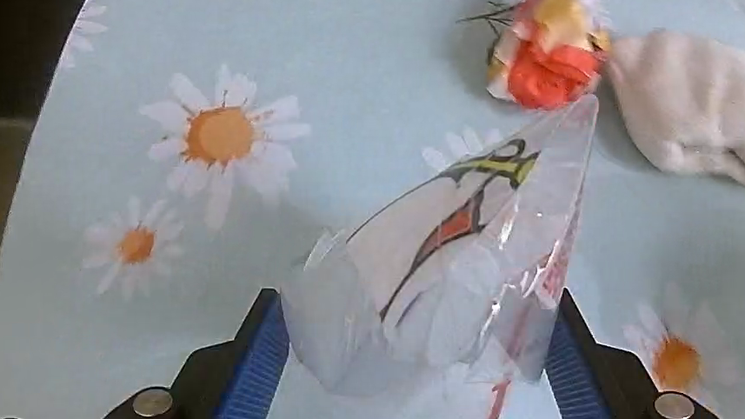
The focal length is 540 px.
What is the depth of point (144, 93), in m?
0.195
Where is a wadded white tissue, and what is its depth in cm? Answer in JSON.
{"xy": [703, 116], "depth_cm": 19.4}
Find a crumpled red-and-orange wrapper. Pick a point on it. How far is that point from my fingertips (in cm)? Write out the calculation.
Where the fingertips would meet: pixel (417, 307), depth ≈ 13.1 cm
Crumpled red-and-orange wrapper: pixel (547, 56), depth ≈ 19.2 cm
Ahead = object depth - fingertip depth = 19.2 - 13.1 = 6.1 cm
Right of the fingertips ≈ 4.8 cm
Down from the fingertips ≈ -7.6 cm
Straight-line distance = √(ahead² + right² + down²) = √(6.1² + 4.8² + (-7.6)²) = 10.9 cm
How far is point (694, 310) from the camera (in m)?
0.194
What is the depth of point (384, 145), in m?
0.205
